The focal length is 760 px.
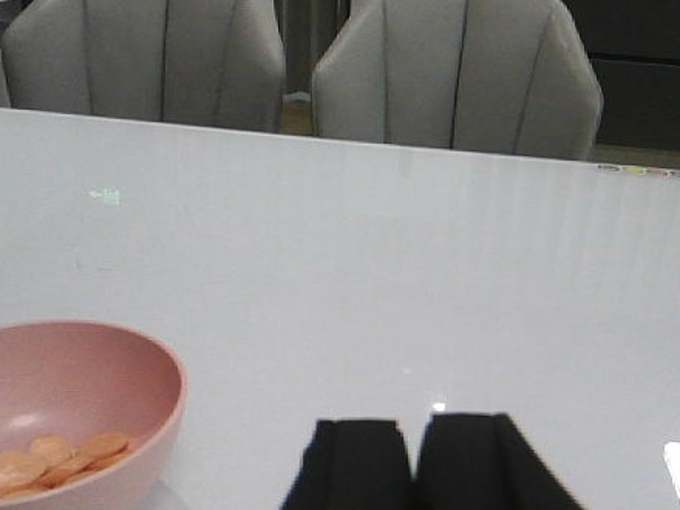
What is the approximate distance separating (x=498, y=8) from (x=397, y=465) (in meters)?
1.297

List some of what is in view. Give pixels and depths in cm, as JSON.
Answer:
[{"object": "bowl", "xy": [39, 430], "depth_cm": 39.1}, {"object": "ham", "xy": [61, 461], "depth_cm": 37.2}]

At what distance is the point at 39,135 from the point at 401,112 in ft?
2.089

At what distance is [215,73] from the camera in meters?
1.380

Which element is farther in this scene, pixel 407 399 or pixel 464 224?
pixel 464 224

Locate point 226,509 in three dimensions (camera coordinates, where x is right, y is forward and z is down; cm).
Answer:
(-5.3, 36.5, 12.0)

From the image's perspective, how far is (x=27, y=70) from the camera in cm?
134.8

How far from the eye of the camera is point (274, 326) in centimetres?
52.1

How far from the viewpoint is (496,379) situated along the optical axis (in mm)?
476

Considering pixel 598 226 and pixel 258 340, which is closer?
pixel 258 340

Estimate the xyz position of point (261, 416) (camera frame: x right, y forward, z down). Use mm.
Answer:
(-44, 431, 91)

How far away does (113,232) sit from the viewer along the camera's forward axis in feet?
2.139

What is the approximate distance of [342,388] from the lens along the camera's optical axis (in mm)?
458

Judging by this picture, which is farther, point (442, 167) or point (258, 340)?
point (442, 167)

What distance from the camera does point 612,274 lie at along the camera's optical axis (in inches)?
24.70

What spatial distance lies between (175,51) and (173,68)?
0.099 ft

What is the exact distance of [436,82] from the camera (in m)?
1.324

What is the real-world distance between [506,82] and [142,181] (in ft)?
2.423
